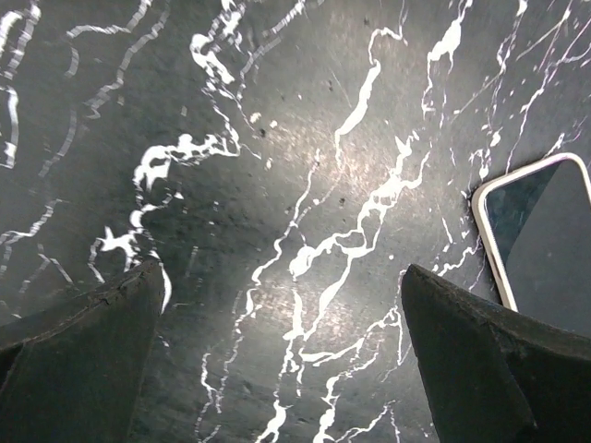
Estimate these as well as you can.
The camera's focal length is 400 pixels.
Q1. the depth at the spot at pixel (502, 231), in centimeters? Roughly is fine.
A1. About 26 cm

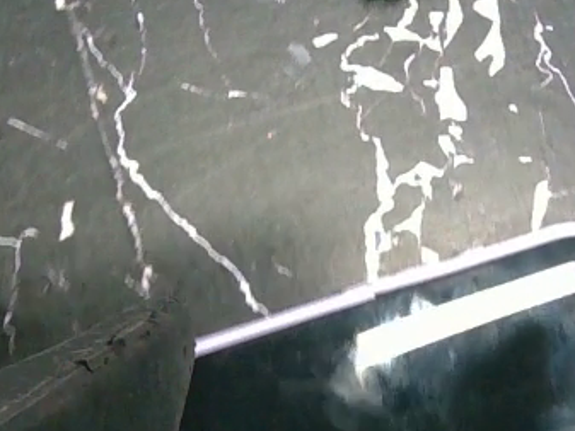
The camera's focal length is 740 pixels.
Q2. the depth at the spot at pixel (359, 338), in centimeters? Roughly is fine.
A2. About 17 cm

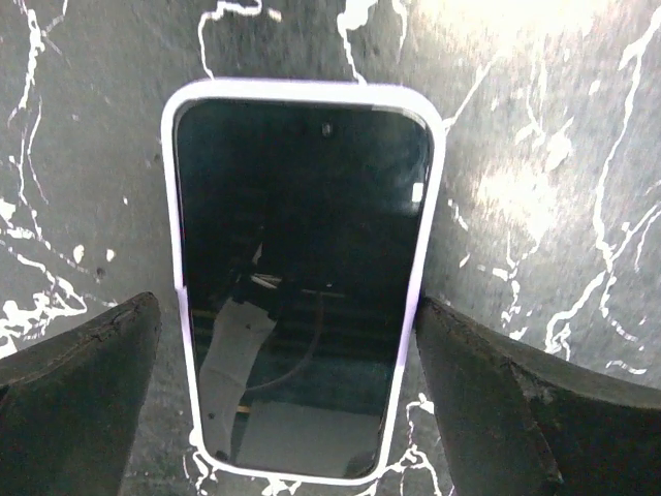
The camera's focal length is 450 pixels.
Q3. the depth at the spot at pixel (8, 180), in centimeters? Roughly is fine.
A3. About 14 cm

